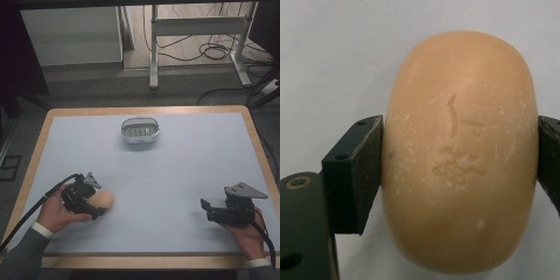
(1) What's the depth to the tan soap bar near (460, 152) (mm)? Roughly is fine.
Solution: approximately 81 mm
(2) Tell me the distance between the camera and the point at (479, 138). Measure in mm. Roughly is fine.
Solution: approximately 82 mm
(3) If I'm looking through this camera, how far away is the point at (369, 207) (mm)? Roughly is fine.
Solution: approximately 88 mm
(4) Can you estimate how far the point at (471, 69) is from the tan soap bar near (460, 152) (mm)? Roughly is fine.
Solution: approximately 30 mm
